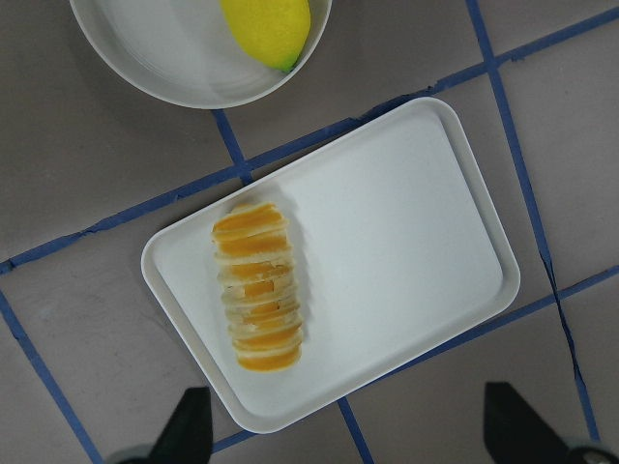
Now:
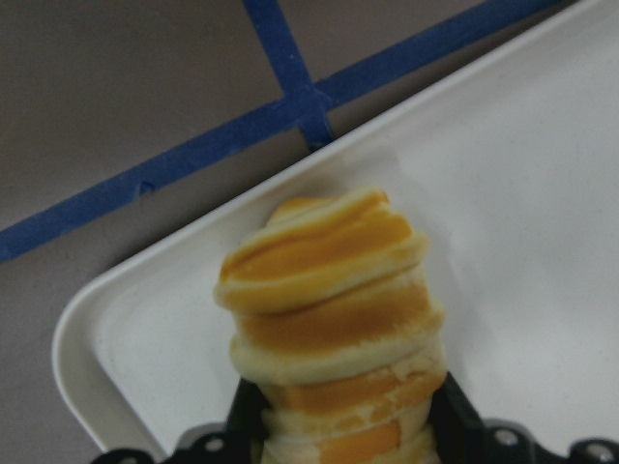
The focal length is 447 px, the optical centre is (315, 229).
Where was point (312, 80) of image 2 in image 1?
[245, 159]
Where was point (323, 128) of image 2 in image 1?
[249, 177]
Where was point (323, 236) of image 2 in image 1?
[245, 216]
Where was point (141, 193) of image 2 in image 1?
[177, 199]
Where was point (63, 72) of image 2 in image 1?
[150, 152]
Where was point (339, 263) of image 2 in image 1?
[249, 225]
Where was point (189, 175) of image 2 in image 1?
[196, 193]
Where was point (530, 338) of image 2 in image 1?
[331, 262]
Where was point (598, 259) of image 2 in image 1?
[356, 230]
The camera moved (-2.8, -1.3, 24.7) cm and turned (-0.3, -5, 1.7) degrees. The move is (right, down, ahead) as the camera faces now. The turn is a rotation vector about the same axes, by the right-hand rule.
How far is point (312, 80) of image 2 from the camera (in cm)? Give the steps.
In image 1: (245, 159)
Lens distortion: small
With the camera's turn undone = (245, 159) rotated by (0.3, 5, -1.7) degrees = (282, 159)
Parallax in y = 159 - 80 = 79 px
Pixels from centre = 159 - 229 = -70 px
Depth = (focal length * move down - pixels from centre * move ahead) / parallax = (447 * (-1.3) - (-70) * 24.7) / 79 = (-581.1 - (-1729)) / 79 = 1147.9 / 79 = 14.5 cm
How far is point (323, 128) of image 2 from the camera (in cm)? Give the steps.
In image 1: (249, 177)
Lens distortion: small
With the camera's turn undone = (249, 177) rotated by (0.3, 5, -1.7) degrees = (287, 177)
Parallax in y = 177 - 128 = 49 px
Pixels from centre = 177 - 229 = -52 px
Depth = (focal length * move down - pixels from centre * move ahead) / parallax = (447 * (-1.3) - (-52) * 24.7) / 49 = (-581.1 - (-1284.4)) / 49 = 703.3 / 49 = 14.4 cm
